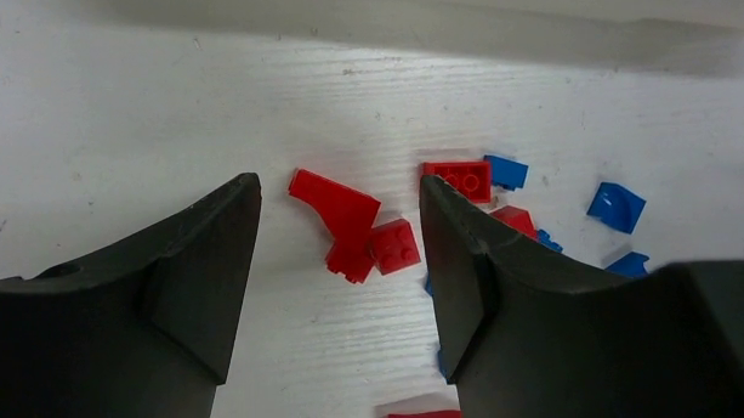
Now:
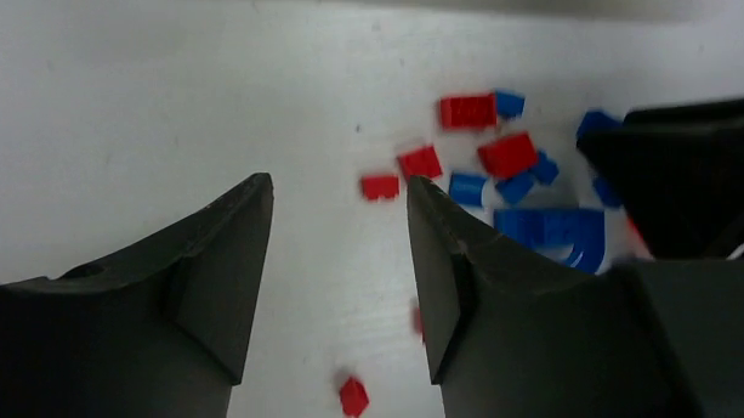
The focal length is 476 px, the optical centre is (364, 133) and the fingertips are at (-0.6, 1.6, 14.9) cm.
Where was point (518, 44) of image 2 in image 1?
[523, 99]
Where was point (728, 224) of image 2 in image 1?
out of view
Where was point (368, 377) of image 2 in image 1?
out of view
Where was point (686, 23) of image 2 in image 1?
[733, 81]
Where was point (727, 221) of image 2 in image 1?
out of view
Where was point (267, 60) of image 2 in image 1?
[210, 105]
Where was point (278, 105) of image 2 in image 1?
[221, 161]
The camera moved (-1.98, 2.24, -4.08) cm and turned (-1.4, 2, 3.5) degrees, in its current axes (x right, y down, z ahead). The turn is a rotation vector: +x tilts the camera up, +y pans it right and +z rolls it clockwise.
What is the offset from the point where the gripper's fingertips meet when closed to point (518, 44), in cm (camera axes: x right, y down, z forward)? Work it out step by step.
Match in image 1: (523, 99)
Lens distortion: small
Without the rotation = (523, 99) rotated by (1.4, -2, -3.5) degrees = (502, 79)
Disparity in y = 79 - 44 = 35 px
Pixels from centre = 79 - 133 = -54 px
Depth = (focal length * move down - pixels from centre * move ahead) / disparity = (476 * 2.24 - (-54) * (-4.08)) / 35 = (1066.24 - 220.32) / 35 = 845.92 / 35 = 24.2 cm
Right of the camera = (x - centre x) * depth / focal length = (518 - 364) * 24.2 / 476 = 7.8 cm
Down from the camera = (y - centre y) * depth / focal length = (44 - 133) * 24.2 / 476 = -4.5 cm
From the fingertips = (right, down, depth) - fingertips = (7.8, -4.5, 24.2) - (-0.6, 1.6, 14.9) = (8.4, -6.1, 9.3) cm
Between the fingers? no
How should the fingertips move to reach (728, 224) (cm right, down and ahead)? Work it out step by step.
Match in image 1: out of view, so can't triangulate
Depth by eye ≈ 16.9 cm
Right of the camera ≈ 13.1 cm
Down from the camera ≈ 3.3 cm
From the fingertips = (right, down, depth) - fingertips = (13.1, 3.3, 16.9) - (-0.6, 1.6, 14.9) = (13.7, 1.7, 2.0) cm
Between the fingers? no
